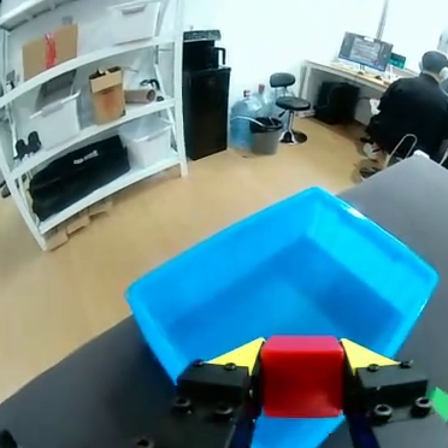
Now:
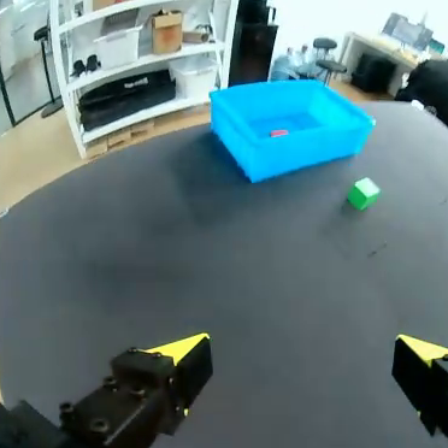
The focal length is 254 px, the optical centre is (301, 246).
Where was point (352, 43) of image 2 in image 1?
[310, 73]
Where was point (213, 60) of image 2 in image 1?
[166, 120]
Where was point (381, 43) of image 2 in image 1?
[341, 69]
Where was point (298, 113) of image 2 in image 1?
[292, 247]
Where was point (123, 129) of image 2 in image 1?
[80, 213]
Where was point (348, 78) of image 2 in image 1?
[311, 113]
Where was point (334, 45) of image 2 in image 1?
[292, 80]
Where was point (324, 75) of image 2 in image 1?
[287, 115]
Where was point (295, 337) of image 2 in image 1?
out of view
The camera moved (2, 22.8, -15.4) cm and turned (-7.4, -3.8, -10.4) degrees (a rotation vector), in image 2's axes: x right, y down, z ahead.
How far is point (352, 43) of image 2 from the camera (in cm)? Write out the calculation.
Same point in image 1: (310, 73)
Lens distortion: too large to triangulate
Depth by eye ≈ 205.5 cm
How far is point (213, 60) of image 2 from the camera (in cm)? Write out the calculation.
Same point in image 1: (166, 120)
Lens distortion: too large to triangulate
Depth by eye ≈ 142.0 cm
